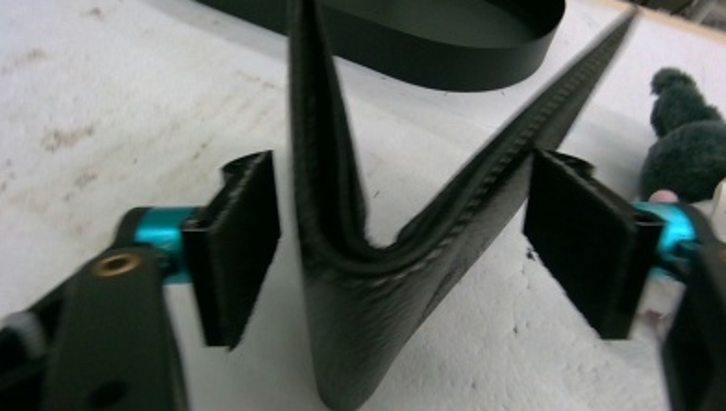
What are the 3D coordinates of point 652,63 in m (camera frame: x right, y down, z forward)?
(0.206, -0.101, 0.278)

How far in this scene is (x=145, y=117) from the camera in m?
0.203

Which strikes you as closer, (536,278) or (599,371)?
(599,371)

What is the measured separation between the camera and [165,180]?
0.180m

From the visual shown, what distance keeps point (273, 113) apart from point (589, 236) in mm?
170

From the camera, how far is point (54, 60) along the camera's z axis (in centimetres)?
22.3

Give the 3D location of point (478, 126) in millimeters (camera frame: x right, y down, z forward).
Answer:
(64, -43, 220)

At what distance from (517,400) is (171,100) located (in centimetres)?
21.0

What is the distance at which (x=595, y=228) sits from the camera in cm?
7.9

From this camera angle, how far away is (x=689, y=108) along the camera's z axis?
7.03 inches

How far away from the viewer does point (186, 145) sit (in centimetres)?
19.4

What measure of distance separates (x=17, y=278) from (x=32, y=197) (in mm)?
39

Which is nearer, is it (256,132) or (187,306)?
(187,306)

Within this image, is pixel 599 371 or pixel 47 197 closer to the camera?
pixel 599 371

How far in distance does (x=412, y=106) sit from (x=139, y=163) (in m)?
0.141

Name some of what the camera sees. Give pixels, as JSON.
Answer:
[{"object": "black wallet", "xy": [365, 256]}]

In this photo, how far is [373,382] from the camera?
4.26 inches

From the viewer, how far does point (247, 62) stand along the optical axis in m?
0.236
